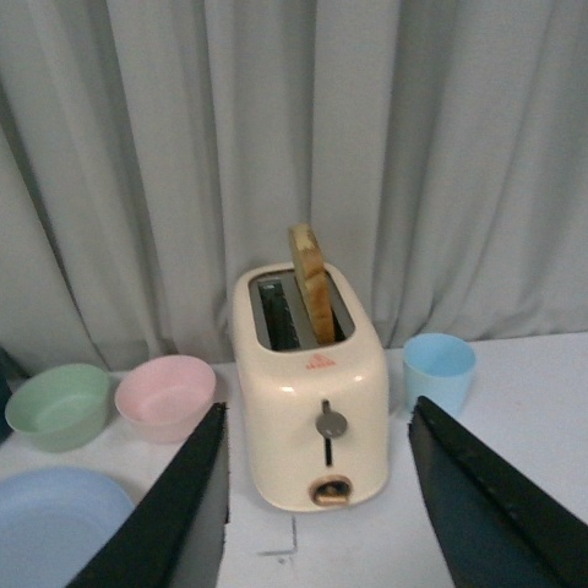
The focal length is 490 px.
How wide should I open the fingers to get around the cream toaster (cm)? Round it.

approximately 12cm

So which is further, the blue plate or the cream toaster?

the blue plate

The cream toaster, length end to end (cm)? Round it.

approximately 20cm

